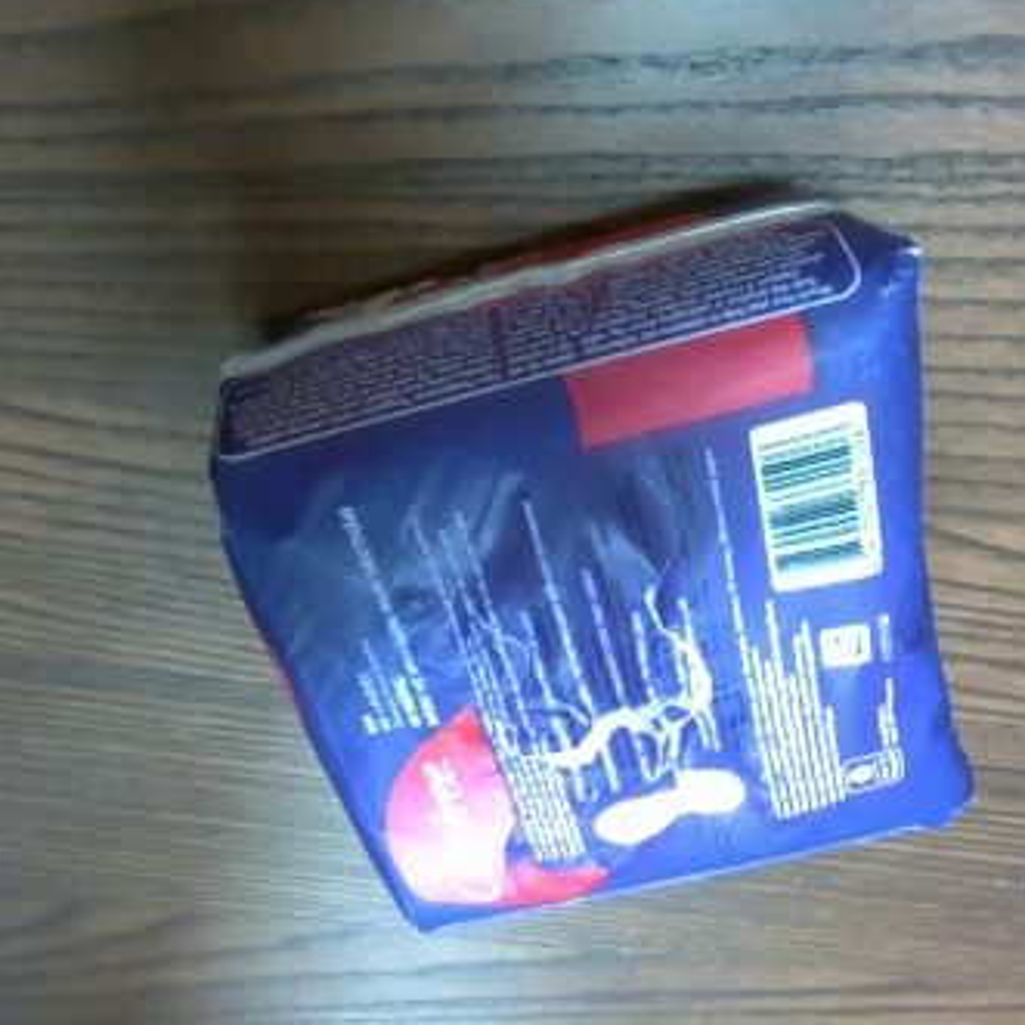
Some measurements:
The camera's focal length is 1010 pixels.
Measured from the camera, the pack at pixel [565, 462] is 0.160 m away.
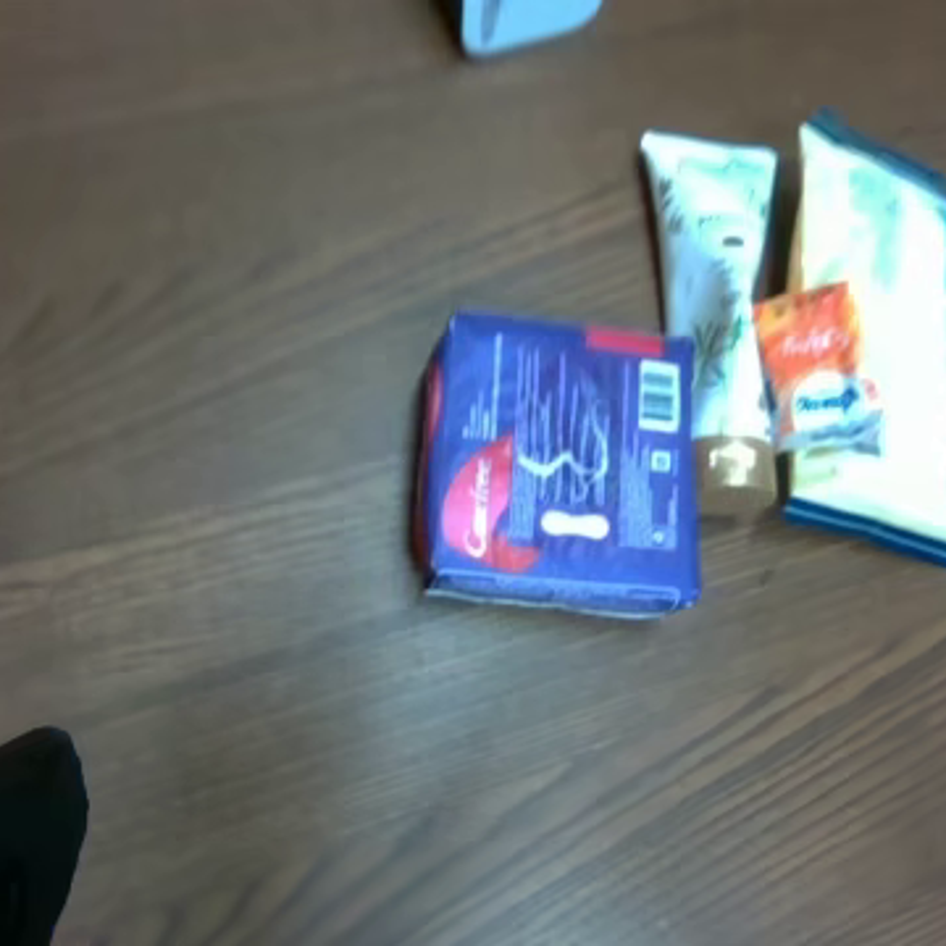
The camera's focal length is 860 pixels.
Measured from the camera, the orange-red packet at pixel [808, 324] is 0.405 m away.
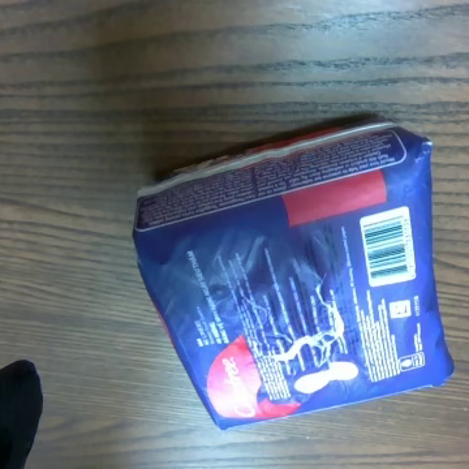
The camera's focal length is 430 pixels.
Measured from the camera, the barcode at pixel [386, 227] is 0.160 m away.
